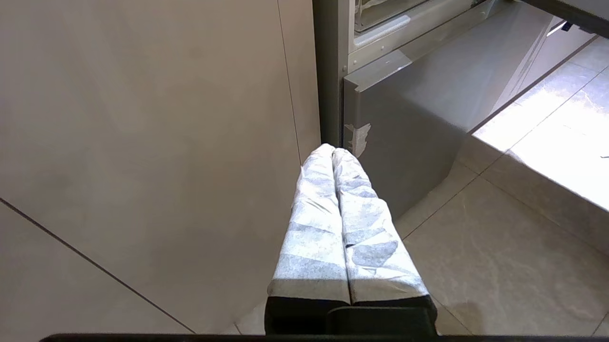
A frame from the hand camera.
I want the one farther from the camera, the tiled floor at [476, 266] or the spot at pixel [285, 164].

the tiled floor at [476, 266]

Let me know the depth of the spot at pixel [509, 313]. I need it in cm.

106.2 centimetres

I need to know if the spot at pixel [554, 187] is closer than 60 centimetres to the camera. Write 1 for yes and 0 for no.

0

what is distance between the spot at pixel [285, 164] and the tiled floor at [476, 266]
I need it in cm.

90.6 centimetres

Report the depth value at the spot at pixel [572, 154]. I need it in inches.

58.2 inches

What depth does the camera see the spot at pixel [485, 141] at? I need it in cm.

158.5 centimetres

